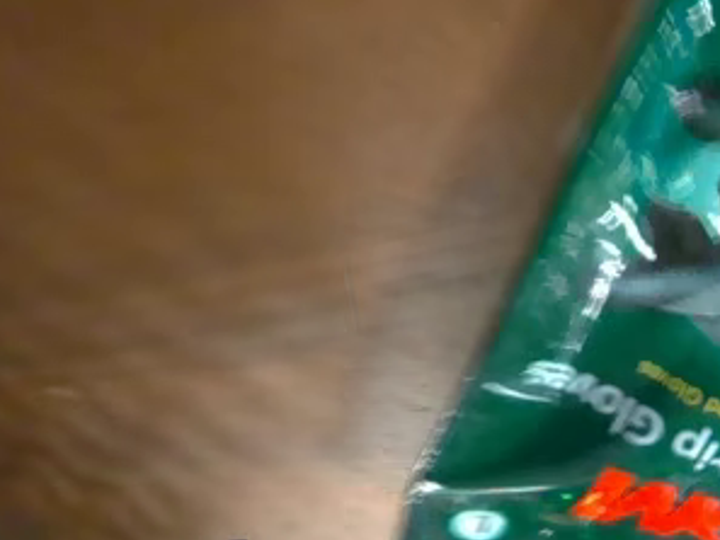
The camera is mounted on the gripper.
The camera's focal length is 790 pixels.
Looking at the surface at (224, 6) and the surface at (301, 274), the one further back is the surface at (301, 274).
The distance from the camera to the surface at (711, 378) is 0.192 m.
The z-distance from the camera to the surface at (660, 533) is 0.225 m.
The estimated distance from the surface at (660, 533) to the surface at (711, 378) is 0.062 m.
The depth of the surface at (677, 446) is 0.203 m.
